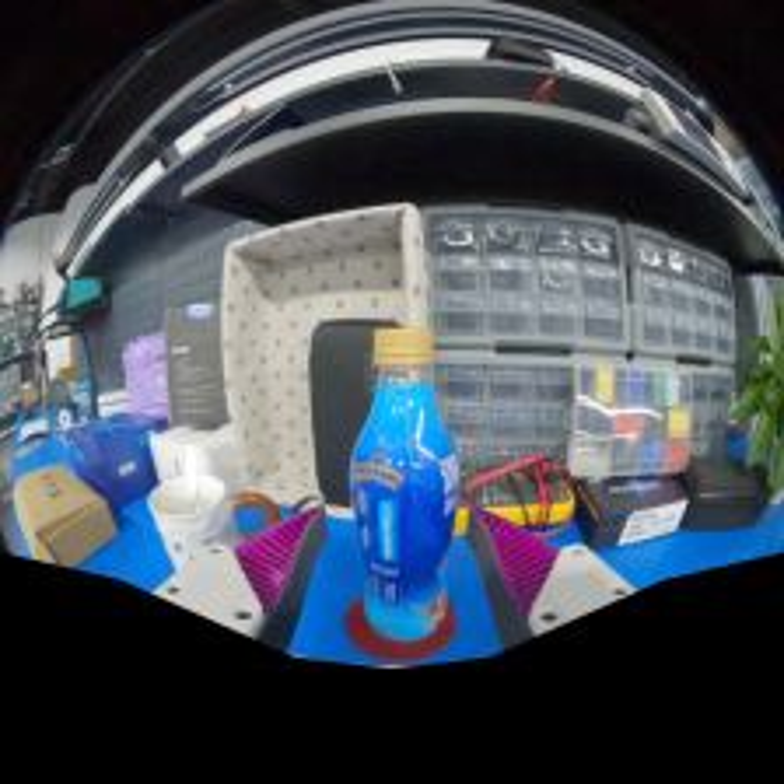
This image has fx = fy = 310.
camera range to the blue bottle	141 mm
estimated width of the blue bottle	54 mm
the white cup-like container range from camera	180 mm
